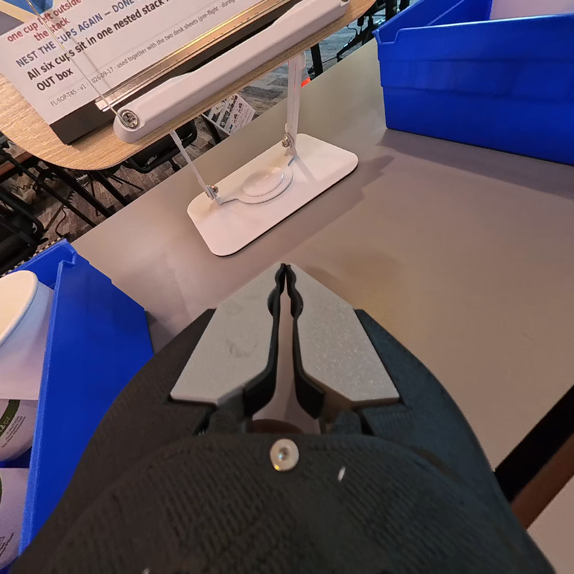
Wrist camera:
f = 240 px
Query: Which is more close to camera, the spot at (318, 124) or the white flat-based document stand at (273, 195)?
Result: The white flat-based document stand at (273, 195).
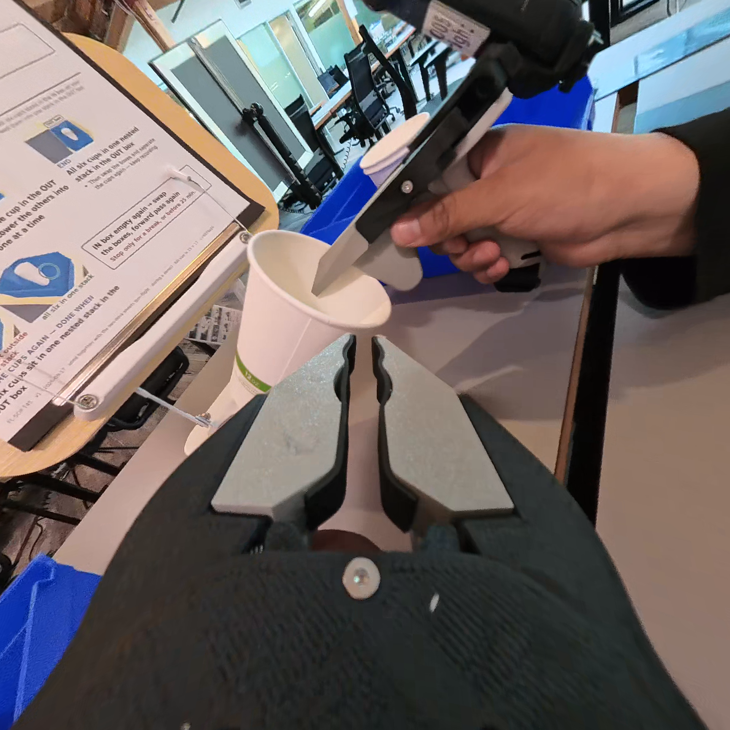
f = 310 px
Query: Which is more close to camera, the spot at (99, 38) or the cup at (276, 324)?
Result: The cup at (276, 324).
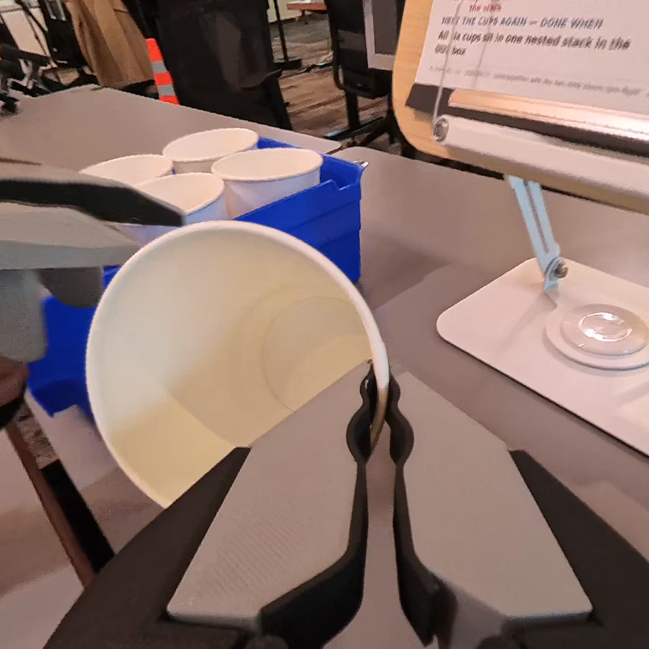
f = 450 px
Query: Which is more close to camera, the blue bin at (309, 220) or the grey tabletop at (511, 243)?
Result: The blue bin.
